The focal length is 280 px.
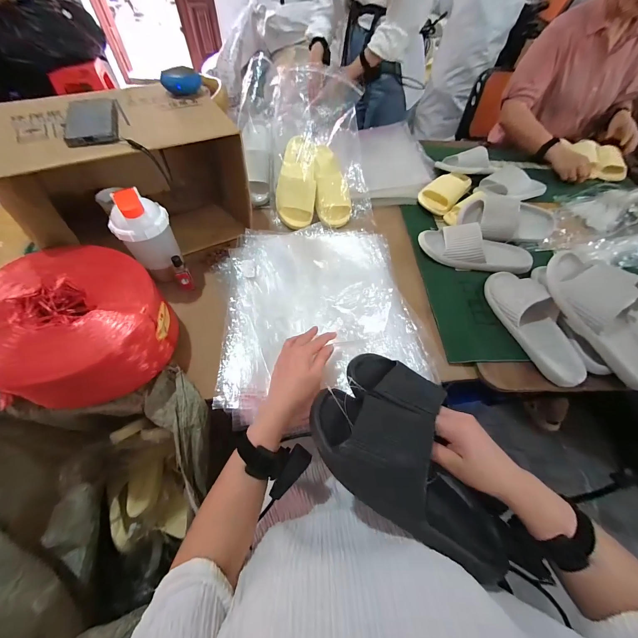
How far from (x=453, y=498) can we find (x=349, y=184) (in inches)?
29.13

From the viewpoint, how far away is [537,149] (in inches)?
40.70

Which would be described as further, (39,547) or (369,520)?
(39,547)

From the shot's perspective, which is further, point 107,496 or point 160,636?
point 107,496

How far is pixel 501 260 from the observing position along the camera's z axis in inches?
29.30

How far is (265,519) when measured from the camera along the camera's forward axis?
0.474 m

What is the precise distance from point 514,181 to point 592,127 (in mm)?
787

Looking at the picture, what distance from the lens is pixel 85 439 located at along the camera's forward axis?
22.53 inches

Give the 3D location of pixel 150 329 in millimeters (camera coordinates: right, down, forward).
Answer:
(-282, 17, 463)

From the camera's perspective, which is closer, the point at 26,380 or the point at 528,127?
the point at 26,380

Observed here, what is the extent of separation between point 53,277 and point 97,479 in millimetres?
442

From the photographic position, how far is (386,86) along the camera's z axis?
1205mm

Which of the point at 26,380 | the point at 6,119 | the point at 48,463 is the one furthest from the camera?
the point at 48,463

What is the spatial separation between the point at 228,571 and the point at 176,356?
0.348 meters

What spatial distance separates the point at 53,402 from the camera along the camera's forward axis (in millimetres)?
455

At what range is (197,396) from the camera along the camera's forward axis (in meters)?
0.485

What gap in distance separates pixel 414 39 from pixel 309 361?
1325 millimetres

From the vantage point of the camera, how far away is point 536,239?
78.5 centimetres

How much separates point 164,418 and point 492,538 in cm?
49.5

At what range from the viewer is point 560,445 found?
1.174 metres

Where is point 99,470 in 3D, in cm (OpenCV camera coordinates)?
(-48.1, 33.2, 60.6)

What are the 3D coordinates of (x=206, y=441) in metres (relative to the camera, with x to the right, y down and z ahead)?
(-0.203, 0.223, 0.501)

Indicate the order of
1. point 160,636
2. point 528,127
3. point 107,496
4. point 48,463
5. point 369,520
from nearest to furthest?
point 160,636
point 369,520
point 48,463
point 107,496
point 528,127
